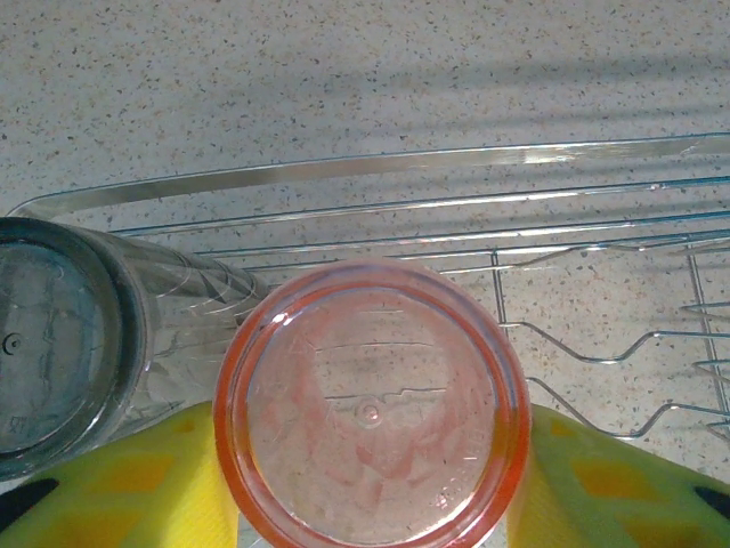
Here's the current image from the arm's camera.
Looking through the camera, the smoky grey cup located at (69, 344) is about 0.100 meters away.
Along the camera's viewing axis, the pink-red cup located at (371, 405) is 0.093 meters out.
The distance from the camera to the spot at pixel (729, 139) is 0.281 meters.
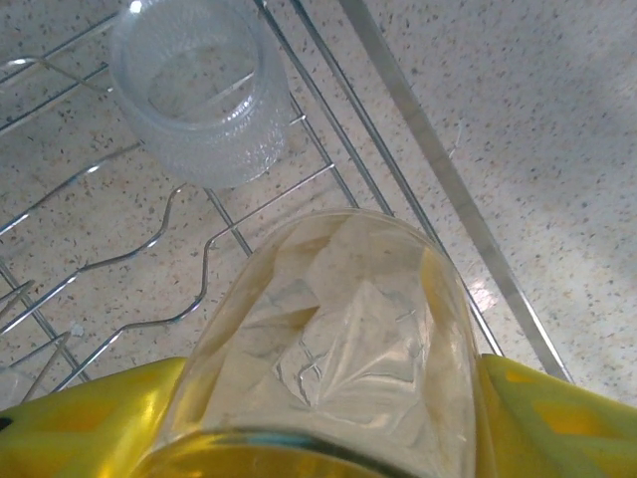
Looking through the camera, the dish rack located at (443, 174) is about 0.243 meters away.
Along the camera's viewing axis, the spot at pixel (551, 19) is 0.242 meters out.
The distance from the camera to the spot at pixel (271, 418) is 0.065 meters.
